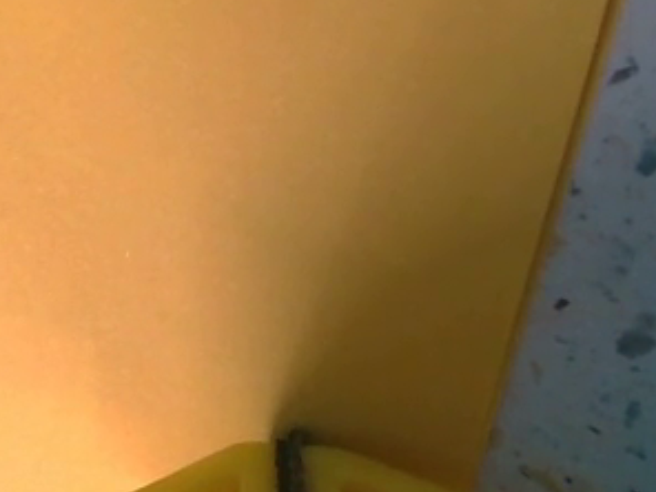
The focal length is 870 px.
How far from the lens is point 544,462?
8.5cm

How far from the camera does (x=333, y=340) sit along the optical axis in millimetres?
86

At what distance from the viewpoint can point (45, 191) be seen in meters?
0.091

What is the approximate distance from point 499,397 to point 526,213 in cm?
1.9

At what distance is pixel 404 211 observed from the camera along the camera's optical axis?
0.079m

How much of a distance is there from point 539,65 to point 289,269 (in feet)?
0.101

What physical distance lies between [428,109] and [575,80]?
0.040 feet

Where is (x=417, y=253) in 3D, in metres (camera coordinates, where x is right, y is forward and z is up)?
(0.008, 0.080, -0.001)

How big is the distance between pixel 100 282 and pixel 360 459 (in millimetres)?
33

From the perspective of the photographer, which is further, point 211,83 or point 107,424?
point 107,424

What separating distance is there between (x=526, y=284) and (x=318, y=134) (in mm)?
23

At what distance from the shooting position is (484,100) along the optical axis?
0.238 feet

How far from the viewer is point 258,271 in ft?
0.283

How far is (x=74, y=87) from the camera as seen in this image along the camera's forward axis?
0.085 metres

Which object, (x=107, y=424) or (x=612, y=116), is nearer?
(x=612, y=116)

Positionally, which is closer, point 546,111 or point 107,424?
point 546,111

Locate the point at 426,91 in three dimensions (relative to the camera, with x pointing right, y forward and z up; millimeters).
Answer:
(8, 74, 13)

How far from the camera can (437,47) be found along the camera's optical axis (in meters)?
0.072

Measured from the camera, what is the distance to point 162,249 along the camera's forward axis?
0.089m

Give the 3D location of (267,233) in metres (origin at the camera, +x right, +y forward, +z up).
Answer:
(-0.006, 0.084, 0.001)
